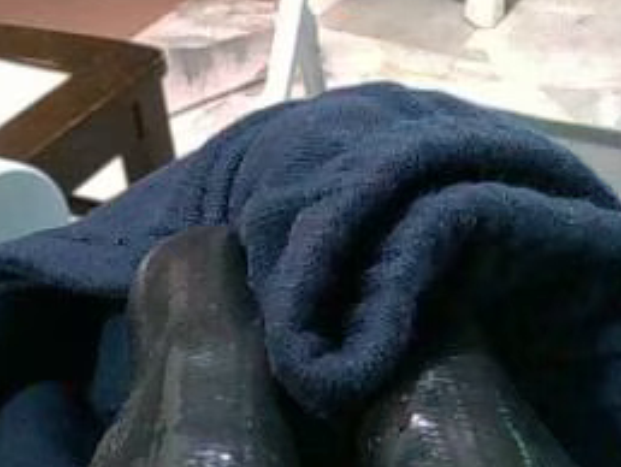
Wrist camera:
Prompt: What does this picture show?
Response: A close-up view shows two dark gripper fingers at a bunched navy cloth, with brown wooden furniture and a pale, patchy surface behind it.

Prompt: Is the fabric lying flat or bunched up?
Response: The fabric is bunched up in thick folds.

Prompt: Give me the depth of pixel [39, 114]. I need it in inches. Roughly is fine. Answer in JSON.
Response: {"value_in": 34}

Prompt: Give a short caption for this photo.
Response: Gripper fingers at rumpled navy fabric

